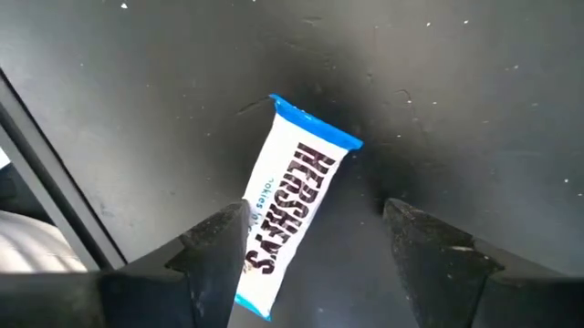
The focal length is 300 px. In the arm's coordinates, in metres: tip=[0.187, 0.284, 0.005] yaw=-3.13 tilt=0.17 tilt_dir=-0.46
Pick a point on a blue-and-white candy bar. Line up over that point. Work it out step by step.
Blue-and-white candy bar: pixel (292, 219)
Where the gripper would land: (319, 212)
Gap right in the picture ≈ -0.009 m
Gap up in the picture ≈ 0.001 m
Picture right, in the arm's axes = (cos(yaw), sin(yaw)) = (cos(-3.13), sin(-3.13)) = (-1.000, -0.012)
Picture up, in the arm's axes = (-sin(yaw), cos(yaw)) = (0.012, -1.000)
Move = gap right × picture right + gap up × picture up = -0.009 × (-1.000, -0.012) + 0.001 × (0.012, -1.000) = (0.009, -0.001) m
Target = tip + move = (0.187, 0.284) + (0.009, -0.001) = (0.196, 0.283) m
Length of the move = √(0.009² + (-0.001)²) = 0.009 m
Lined up already (within 0.02 m)? 0.009 < 0.02, so yes
